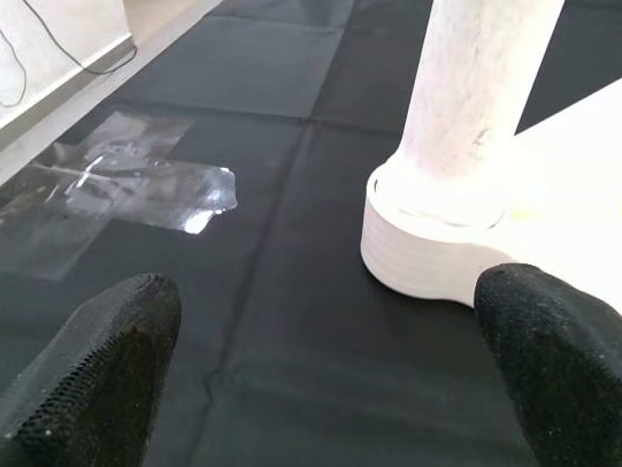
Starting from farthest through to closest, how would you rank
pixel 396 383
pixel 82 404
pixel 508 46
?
1. pixel 396 383
2. pixel 508 46
3. pixel 82 404

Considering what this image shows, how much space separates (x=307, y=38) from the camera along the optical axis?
592 mm

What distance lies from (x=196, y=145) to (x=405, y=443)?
29.2cm

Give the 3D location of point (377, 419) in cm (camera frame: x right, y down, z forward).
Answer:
(3.3, 9.1, 22.5)

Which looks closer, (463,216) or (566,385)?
(566,385)

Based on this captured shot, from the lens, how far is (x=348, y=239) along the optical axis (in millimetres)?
317

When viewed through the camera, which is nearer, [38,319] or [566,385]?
[566,385]

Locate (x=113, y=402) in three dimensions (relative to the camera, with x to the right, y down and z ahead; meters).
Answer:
(-0.029, 0.025, 0.066)

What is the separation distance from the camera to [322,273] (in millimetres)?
293

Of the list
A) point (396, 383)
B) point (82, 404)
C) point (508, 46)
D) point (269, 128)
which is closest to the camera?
point (82, 404)

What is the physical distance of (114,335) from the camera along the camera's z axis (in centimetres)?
6.9

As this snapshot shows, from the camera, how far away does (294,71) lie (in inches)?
20.37

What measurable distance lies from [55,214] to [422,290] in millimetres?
261

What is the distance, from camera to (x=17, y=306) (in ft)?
0.866

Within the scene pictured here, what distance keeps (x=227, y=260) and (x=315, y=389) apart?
4.17 inches

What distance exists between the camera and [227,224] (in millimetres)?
324

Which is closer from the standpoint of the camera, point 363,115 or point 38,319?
point 38,319

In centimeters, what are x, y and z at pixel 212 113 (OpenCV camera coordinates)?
(-9.6, -11.6, 44.3)

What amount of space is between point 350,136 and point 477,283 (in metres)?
0.332

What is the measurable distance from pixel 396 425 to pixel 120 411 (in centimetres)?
18.2

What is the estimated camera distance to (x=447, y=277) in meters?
0.261

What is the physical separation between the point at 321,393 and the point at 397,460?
0.152ft

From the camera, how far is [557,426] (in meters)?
0.075
